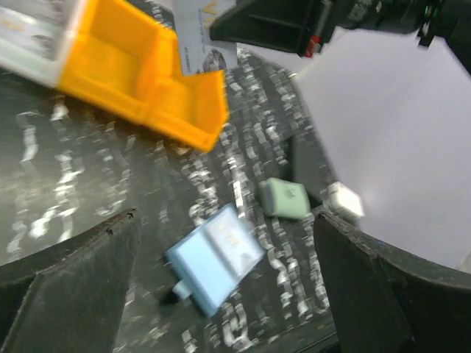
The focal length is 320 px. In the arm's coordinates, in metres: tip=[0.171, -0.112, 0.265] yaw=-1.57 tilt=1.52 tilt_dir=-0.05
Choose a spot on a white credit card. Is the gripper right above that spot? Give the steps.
White credit card: at (207, 55)
Where the gripper would land: (63, 316)
Gap right in the picture ≈ 0.010 m
Gap up in the picture ≈ 0.191 m
Picture right, in the arm's axes = (cos(yaw), sin(yaw)) = (cos(-1.57), sin(-1.57)) = (0.001, -1.000)
Picture up, in the arm's axes = (-sin(yaw), cos(yaw)) = (1.000, 0.001)
Move = gap right × picture right + gap up × picture up = 0.010 × (0.001, -1.000) + 0.191 × (1.000, 0.001) = (0.191, -0.010) m
Goal = tip + move = (0.171, -0.112) + (0.191, -0.010) = (0.362, -0.122) m
Distance to move = √(0.191² + (-0.010)²) = 0.191 m
Lined up (within 0.02 m)? 0.191 ≥ 0.02, so no
